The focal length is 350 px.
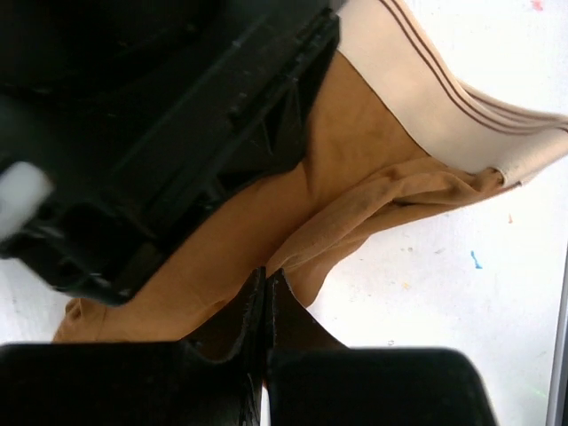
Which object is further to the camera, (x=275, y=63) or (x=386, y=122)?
(x=386, y=122)

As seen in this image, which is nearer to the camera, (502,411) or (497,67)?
(497,67)

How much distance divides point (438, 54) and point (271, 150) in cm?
11.8

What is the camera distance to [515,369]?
0.267 m

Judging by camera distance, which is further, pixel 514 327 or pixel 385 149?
pixel 514 327

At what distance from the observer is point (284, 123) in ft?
0.427

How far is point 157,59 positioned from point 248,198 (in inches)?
4.48

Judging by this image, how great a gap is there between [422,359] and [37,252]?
65 millimetres

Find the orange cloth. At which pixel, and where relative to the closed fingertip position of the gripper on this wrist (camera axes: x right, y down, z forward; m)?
[355,160], offset (0.043, -0.054, 0.034)

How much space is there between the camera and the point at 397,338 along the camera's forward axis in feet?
0.755

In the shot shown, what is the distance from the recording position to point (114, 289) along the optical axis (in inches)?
2.65

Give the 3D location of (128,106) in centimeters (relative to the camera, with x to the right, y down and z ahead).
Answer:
(-2.6, -1.7, 5.5)

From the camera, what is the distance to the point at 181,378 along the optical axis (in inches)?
1.28

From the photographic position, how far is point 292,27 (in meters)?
0.075

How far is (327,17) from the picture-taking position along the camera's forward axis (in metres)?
0.093

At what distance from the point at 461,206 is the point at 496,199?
2.25 inches

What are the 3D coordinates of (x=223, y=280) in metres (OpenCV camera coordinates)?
(-0.034, 0.033, 0.175)

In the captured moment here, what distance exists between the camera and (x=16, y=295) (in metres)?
0.164
